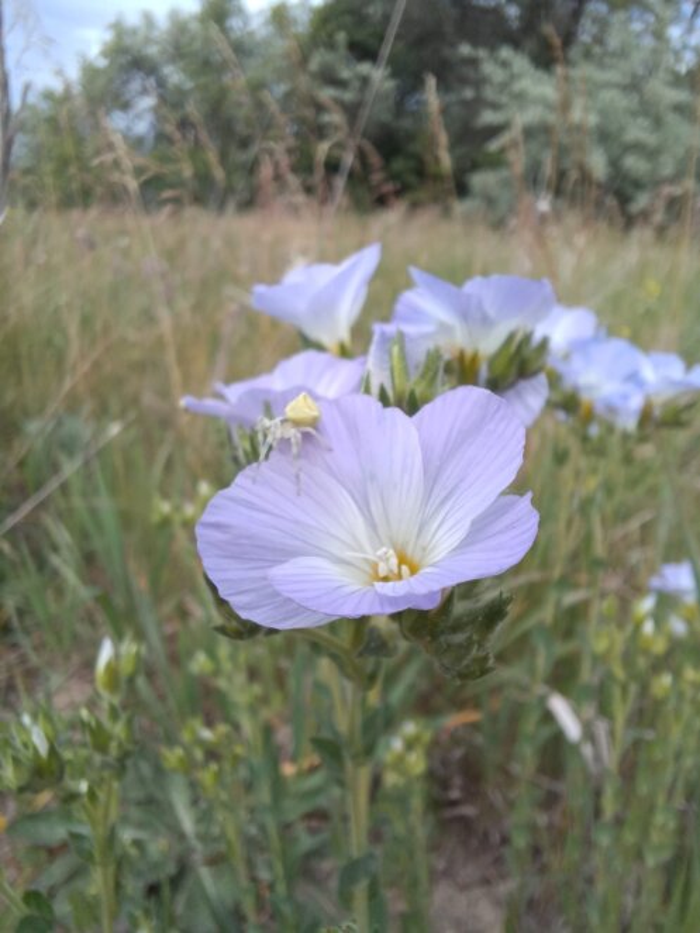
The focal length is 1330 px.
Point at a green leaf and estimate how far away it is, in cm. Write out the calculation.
Location: (45, 828)
Edges: (7, 830), (83, 825)
Span in the image = √((83 − 7)² + (830 − 825)²) = 76 px
Actual span ≈ 1.3 cm
Depth = focal length × actual span / span in the image = 1330 × 1.3 / 76 = 22.8 cm
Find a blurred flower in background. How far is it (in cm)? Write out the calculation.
Location: (321, 296)
Edges: (257, 310), (375, 271)
Span in the image = √((375 − 257)² + (310 − 271)²) = 124 px
Actual span ≈ 2.2 cm
Depth = focal length × actual span / span in the image = 1330 × 2.2 / 124 = 23.6 cm
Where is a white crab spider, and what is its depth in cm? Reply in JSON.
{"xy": [289, 426], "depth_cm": 17.3}
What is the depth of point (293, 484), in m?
0.173
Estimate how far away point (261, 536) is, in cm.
16.9
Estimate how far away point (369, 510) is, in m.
0.179
